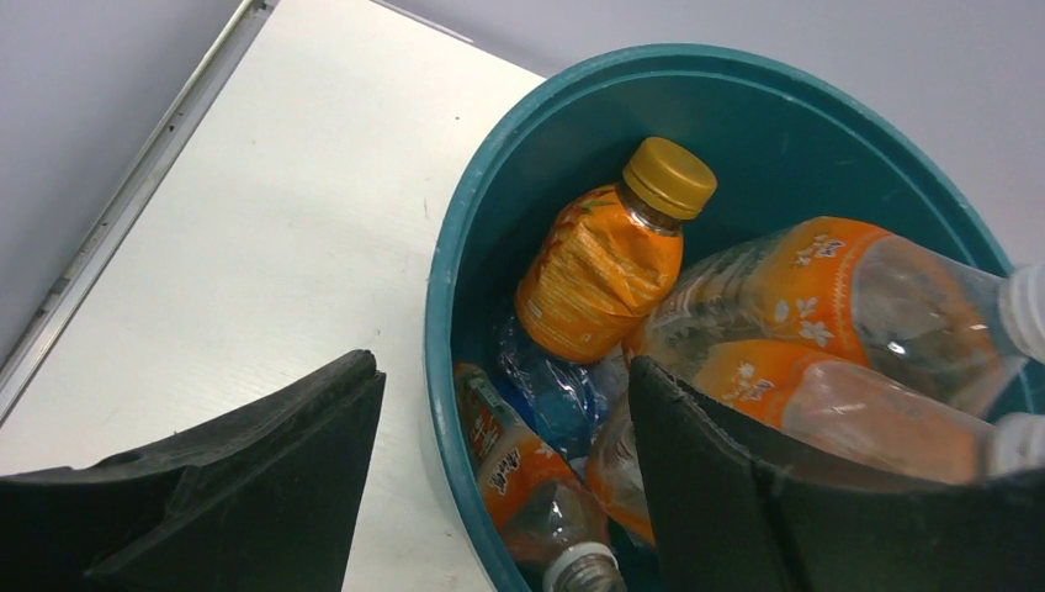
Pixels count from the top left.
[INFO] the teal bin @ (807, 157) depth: 0.244 m
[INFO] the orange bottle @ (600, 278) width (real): 0.062 m
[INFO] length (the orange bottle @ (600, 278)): 0.118 m
